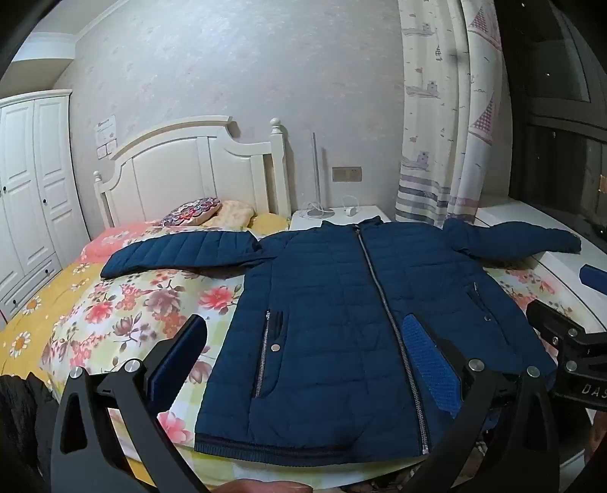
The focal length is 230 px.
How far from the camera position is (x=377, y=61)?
978 mm

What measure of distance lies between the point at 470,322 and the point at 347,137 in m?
1.20

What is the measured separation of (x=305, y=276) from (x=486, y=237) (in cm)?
50.2

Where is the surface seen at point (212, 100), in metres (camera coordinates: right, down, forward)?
(-0.556, -0.900, 1.119)

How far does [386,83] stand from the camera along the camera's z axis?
1045 millimetres

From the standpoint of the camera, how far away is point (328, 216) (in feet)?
4.09

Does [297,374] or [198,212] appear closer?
[297,374]

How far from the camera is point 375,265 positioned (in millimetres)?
477

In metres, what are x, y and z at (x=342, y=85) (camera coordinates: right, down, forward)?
(0.212, -0.931, 1.077)

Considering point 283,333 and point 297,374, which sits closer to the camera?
point 297,374

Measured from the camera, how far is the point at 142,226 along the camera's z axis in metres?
1.28

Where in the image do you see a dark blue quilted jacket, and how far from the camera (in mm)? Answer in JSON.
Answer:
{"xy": [334, 322], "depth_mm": 343}

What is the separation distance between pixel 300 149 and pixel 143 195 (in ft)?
3.71

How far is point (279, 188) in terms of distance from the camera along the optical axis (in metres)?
1.31

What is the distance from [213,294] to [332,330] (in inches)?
10.57

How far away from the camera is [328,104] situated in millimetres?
1134

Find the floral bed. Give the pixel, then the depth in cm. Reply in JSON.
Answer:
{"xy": [125, 303], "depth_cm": 36.2}

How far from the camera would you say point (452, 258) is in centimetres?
45.1

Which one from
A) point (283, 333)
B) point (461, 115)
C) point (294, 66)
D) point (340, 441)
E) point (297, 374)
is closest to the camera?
point (340, 441)
